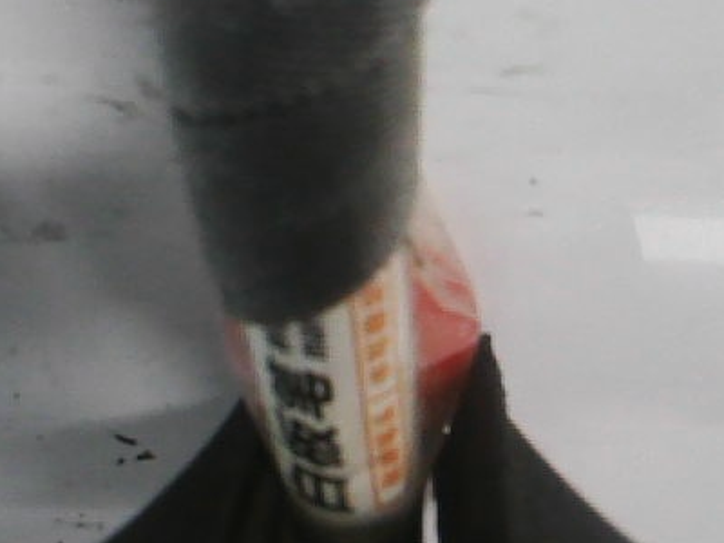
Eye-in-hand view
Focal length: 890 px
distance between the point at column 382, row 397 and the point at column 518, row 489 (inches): 0.7
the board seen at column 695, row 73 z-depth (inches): 3.8
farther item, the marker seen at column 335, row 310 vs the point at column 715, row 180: point at column 715, row 180
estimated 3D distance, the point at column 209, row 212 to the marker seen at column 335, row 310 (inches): 0.6
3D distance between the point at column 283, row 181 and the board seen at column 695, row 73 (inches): 2.0
